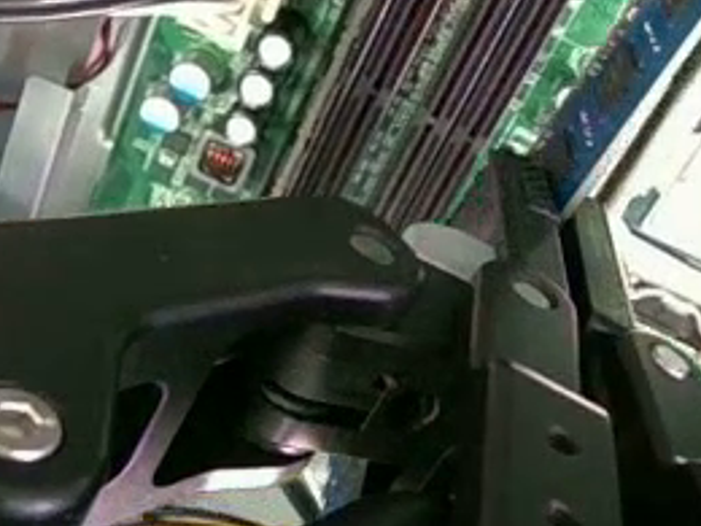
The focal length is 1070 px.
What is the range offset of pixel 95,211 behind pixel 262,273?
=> 5.3 inches
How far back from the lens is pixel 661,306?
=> 8.8 inches
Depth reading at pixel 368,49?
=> 7.9 inches
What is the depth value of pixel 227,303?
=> 3.9 inches
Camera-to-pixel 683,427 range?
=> 4.5 inches
